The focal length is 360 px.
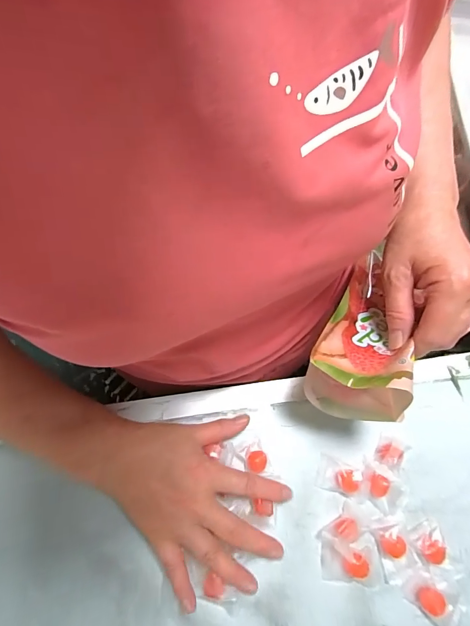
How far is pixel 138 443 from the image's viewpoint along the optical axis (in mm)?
320

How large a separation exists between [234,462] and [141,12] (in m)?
0.350

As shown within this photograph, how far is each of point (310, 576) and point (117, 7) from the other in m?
0.430

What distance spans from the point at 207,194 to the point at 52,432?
0.830 feet

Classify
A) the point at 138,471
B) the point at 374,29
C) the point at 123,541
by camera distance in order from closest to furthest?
the point at 374,29 → the point at 138,471 → the point at 123,541

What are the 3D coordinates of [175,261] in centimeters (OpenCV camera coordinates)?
(-3.4, -3.0, 20.9)

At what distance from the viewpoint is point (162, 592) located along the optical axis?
336 millimetres

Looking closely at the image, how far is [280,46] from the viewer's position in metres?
0.153

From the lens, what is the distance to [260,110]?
0.162 m

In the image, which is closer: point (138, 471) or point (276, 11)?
point (276, 11)

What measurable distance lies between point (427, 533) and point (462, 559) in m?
0.042

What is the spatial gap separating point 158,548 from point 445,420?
317 millimetres

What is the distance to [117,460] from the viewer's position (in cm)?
31.3

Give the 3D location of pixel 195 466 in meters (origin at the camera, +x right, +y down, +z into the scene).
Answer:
(-0.035, 0.134, 0.318)

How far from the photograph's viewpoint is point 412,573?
13.53 inches

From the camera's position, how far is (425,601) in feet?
1.084

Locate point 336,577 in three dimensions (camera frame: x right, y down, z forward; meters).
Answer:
(0.094, 0.247, 0.340)

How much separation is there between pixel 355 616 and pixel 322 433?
15.9 cm

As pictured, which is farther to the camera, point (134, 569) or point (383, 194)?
point (134, 569)

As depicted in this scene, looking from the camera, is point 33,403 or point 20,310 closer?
point 20,310

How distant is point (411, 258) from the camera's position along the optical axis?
0.910 ft

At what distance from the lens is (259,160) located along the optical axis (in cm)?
17.5

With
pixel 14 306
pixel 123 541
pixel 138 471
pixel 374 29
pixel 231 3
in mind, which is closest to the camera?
pixel 231 3
